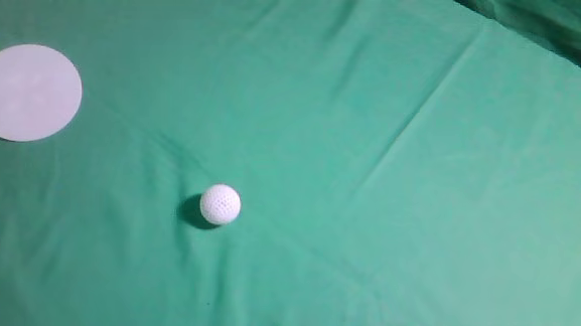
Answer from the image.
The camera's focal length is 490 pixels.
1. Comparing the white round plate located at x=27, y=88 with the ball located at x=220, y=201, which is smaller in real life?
the ball
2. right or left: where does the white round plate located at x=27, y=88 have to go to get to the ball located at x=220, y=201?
right
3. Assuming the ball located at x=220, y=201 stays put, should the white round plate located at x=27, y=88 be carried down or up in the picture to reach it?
down
